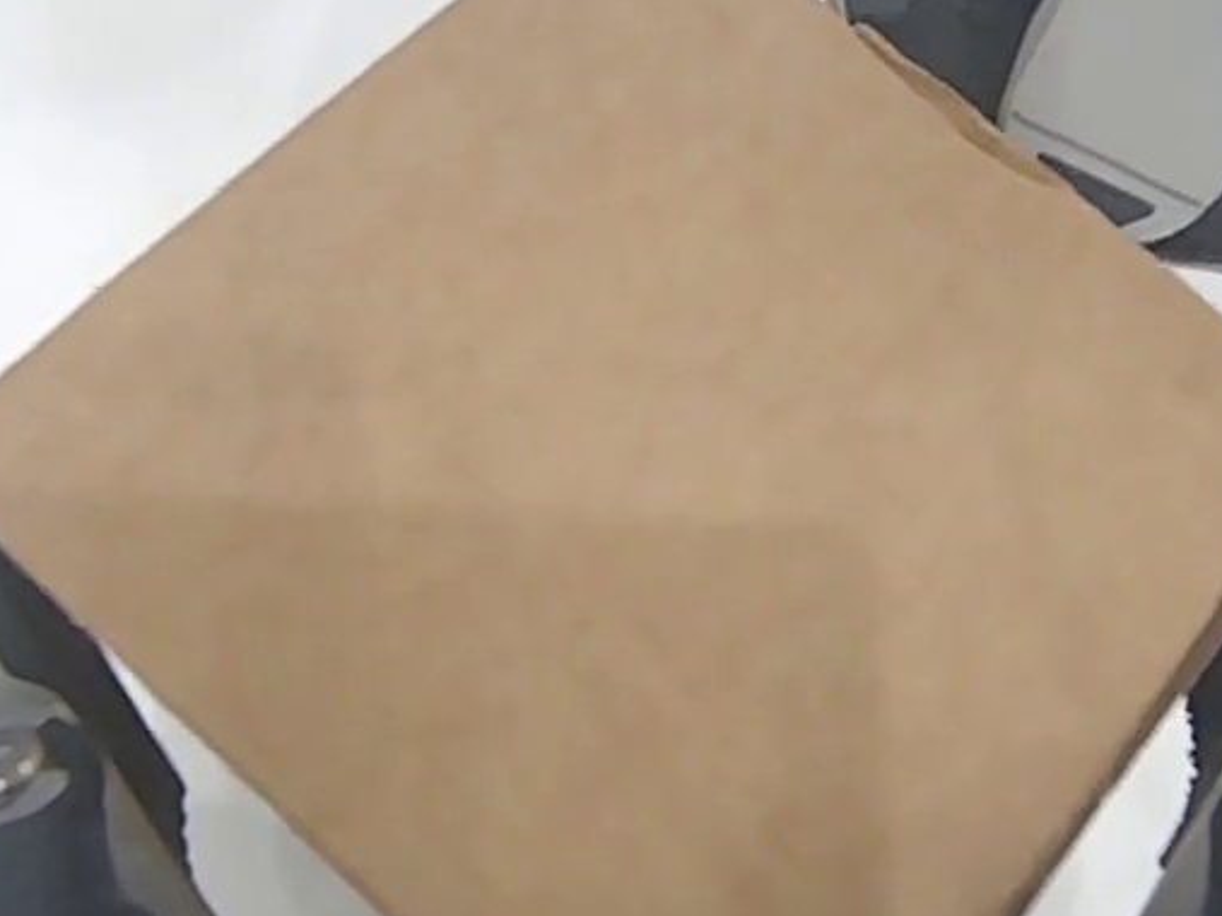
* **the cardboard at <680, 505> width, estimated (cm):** 8.3
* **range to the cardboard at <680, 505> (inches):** 3.5
